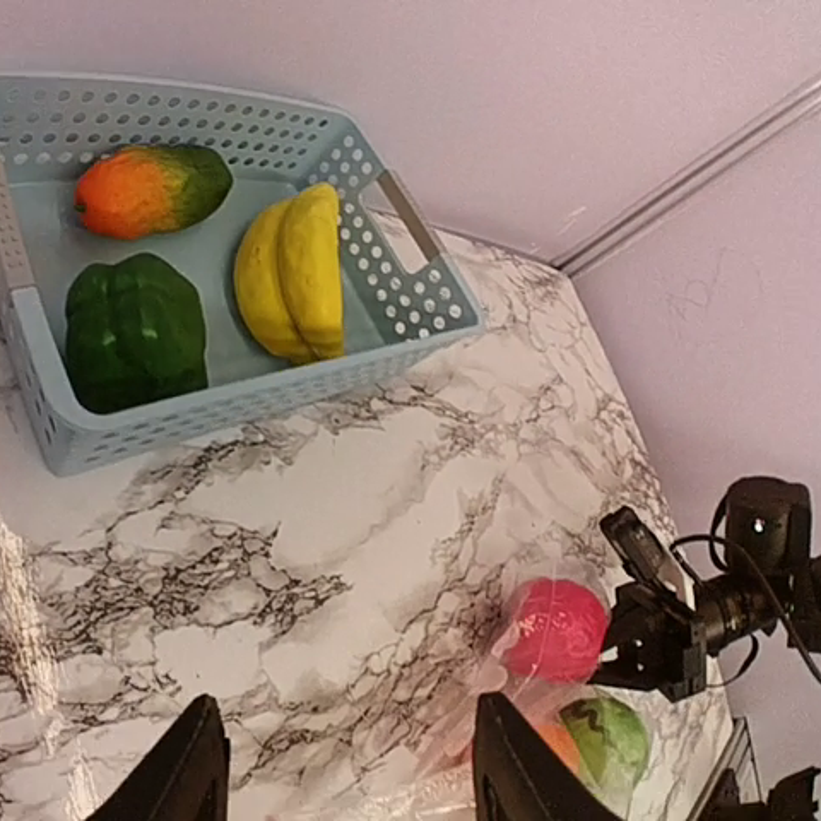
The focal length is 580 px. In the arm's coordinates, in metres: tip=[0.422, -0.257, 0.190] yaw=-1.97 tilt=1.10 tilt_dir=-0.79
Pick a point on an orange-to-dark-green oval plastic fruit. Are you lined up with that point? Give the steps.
Orange-to-dark-green oval plastic fruit: at (149, 189)
Where the gripper would land, going straight down: (105, 713)
Gap right in the picture ≈ -0.041 m (measured parallel to the ground, though from here the point appears right of the landing spot)
Gap up in the picture ≈ 0.268 m
Picture right, in the arm's axes = (cos(yaw), sin(yaw)) = (cos(-1.97), sin(-1.97)) = (-0.389, -0.921)
Picture up, in the arm's axes = (-sin(yaw), cos(yaw)) = (0.921, -0.389)
Move = gap right × picture right + gap up × picture up = -0.041 × (-0.389, -0.921) + 0.268 × (0.921, -0.389) = (0.263, -0.066) m
Goal = tip + move = (0.422, -0.257) + (0.263, -0.066) = (0.685, -0.323) m
Distance to move = √(0.263² + (-0.066)²) = 0.271 m
Lined up (within 0.02 m)? 0.271 ≥ 0.02, so no
